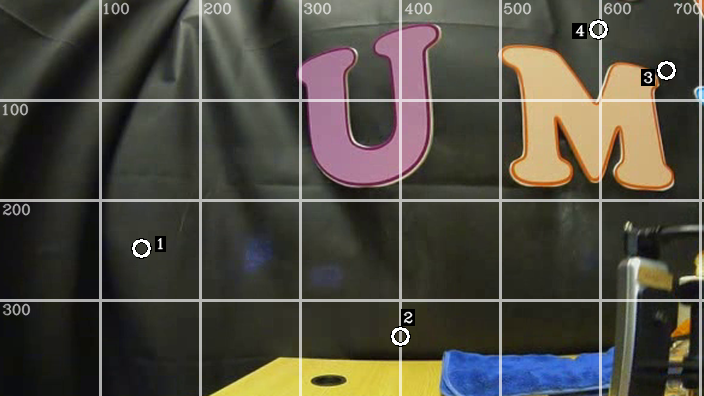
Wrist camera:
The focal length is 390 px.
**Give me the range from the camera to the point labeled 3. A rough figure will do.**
58 centimeters

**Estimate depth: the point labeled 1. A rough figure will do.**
64 centimeters

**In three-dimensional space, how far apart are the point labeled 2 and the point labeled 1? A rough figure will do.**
51 centimeters

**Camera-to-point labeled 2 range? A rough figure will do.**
63 centimeters

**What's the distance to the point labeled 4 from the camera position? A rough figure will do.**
63 centimeters

